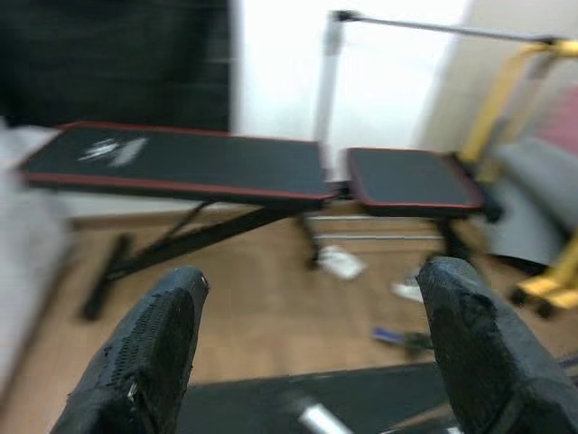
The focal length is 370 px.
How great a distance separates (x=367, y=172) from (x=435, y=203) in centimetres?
17.1

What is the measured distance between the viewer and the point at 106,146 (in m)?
0.824

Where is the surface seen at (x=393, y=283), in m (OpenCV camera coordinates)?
(0.319, 0.213, 1.164)

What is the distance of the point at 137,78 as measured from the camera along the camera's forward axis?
918 millimetres

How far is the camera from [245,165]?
0.842m

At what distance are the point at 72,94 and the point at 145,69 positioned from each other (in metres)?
0.195

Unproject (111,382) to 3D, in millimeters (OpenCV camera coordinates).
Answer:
(-31, 28, 62)

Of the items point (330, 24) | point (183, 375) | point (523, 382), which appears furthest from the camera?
point (330, 24)

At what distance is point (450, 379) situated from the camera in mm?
84

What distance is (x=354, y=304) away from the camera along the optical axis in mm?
1089

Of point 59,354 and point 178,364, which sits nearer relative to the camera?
point 178,364

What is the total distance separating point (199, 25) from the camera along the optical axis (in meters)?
0.892

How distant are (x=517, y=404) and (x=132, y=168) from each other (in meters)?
0.824

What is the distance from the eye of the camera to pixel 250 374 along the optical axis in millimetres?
893

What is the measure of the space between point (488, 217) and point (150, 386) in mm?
926

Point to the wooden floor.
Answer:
(262, 317)

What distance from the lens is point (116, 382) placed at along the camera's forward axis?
63 mm

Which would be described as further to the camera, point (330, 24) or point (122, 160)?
point (330, 24)
